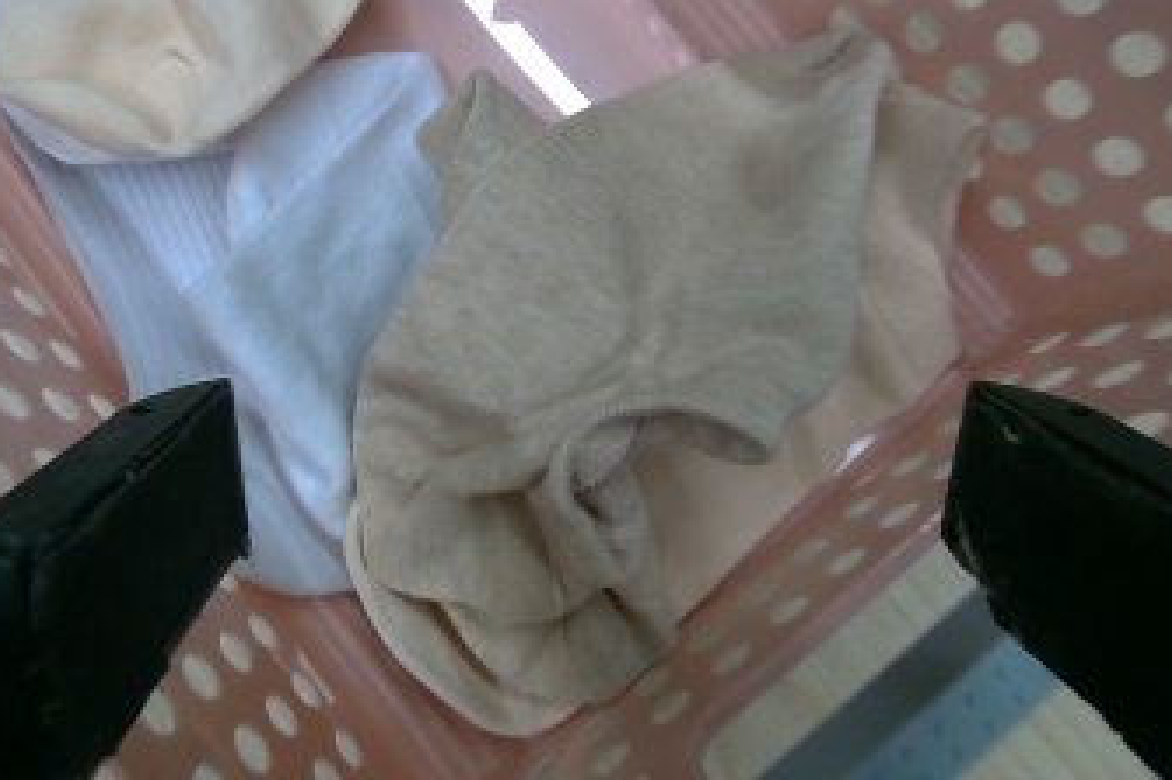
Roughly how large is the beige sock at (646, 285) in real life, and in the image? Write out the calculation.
Actual size ≈ 17.1 cm
Endpoints: (358, 578), (881, 48)
Size in the image = √((881 - 358)² + (578 - 48)²) = 745 px
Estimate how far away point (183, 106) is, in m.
0.166
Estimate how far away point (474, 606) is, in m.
0.168
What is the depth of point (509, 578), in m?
0.167
